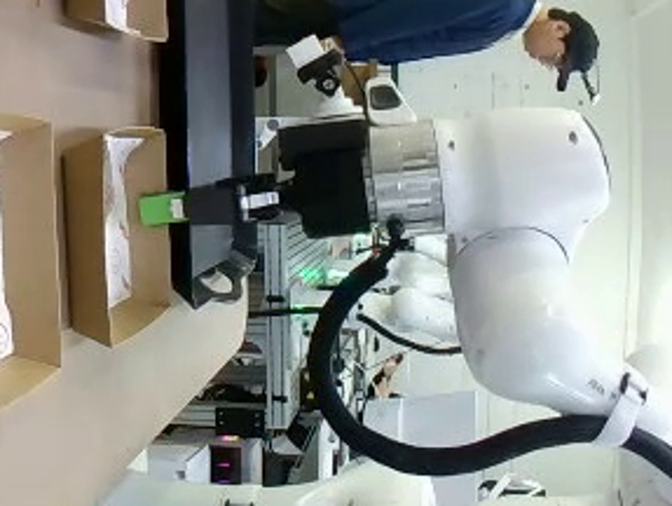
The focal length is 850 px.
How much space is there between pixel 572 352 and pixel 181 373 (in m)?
0.411

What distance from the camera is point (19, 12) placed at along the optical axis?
0.496 m

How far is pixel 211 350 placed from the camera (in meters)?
0.962

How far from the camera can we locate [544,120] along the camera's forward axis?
1.987ft

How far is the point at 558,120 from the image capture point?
0.606m

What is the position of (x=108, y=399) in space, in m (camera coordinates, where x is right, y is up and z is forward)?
(-0.175, -0.113, 0.634)

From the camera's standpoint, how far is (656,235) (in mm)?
4467

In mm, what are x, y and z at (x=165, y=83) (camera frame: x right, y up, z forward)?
(-155, 158, 763)

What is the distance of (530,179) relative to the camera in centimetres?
59.4

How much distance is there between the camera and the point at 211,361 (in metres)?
0.960

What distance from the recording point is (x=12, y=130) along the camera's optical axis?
442 mm

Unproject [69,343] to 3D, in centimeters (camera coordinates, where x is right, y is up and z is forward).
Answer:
(-18.3, -6.2, 56.3)

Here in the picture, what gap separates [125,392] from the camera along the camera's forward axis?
675mm

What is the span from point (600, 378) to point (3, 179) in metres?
0.422

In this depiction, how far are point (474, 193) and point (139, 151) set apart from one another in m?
0.268
